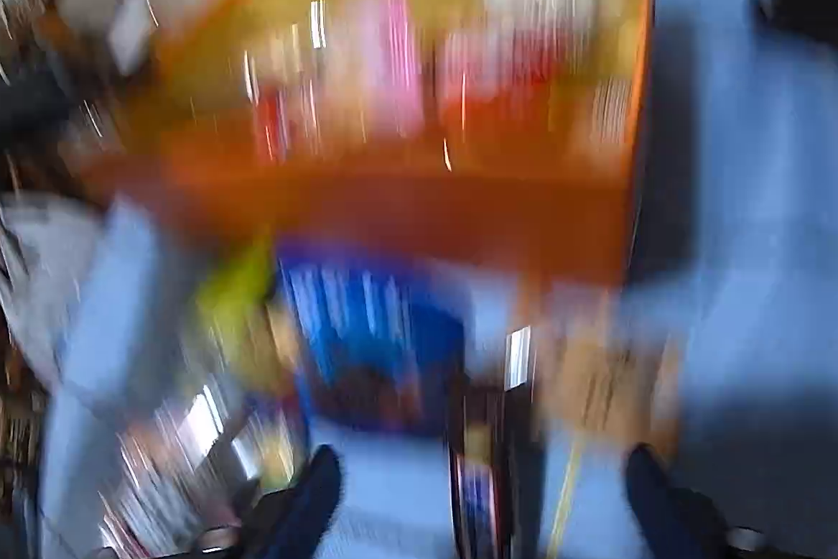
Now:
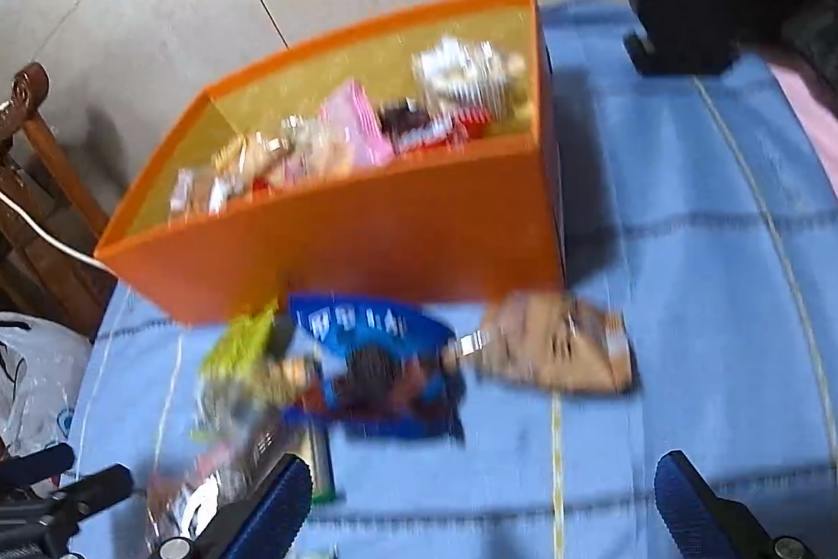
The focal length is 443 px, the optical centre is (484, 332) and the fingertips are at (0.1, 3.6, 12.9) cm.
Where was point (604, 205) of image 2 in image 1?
[690, 195]
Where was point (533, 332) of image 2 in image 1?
[570, 367]
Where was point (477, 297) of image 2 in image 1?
[510, 268]
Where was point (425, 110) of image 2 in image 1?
[479, 33]
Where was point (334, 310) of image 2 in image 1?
[325, 288]
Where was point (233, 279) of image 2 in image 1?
[225, 212]
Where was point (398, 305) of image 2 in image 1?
[407, 276]
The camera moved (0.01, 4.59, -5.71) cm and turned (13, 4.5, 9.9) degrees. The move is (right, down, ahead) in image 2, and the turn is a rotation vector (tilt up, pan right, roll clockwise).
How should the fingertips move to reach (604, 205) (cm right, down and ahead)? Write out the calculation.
In image 1: (690, 195)
Lens distortion: too large to triangulate
Depth ≈ 28.6 cm
Right of the camera ≈ 8.1 cm
Down from the camera ≈ -8.6 cm
From the fingertips = (right, down, depth) - fingertips = (8.1, -8.6, 28.6) - (0.1, 3.6, 12.9) = (8.0, -12.2, 15.7) cm
If I closed now, would that point be between the fingertips? no
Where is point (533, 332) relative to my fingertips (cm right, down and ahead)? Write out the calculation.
In image 1: (570, 367)
Lens distortion: small
Corrected for the turn = (570, 367) rotated by (-13, -4.5, -9.9) degrees = (551, 457)
Disparity in y = 457 - 332 = 125 px
Pixels from centre = 457 - 332 = 125 px
Depth = (focal length · move down - pixels from centre · move ahead) / disparity = (443 · 4.59 - 125 · (-5.71)) / 125 = (2033.37 - (-713.75)) / 125 = 2747.12 / 125 = 22.0 cm
Right of the camera = (x - centre x) · depth / focal length = (533 - 484) · 22.0 / 443 = 2.4 cm
Down from the camera = (y - centre y) · depth / focal length = (332 - 332) · 22.0 / 443 = 0.0 cm
From the fingertips = (right, down, depth) - fingertips = (2.4, 0.0, 22.0) - (0.1, 3.6, 12.9) = (2.3, -3.6, 9.1) cm
If I closed now, would that point be between the fingertips? no
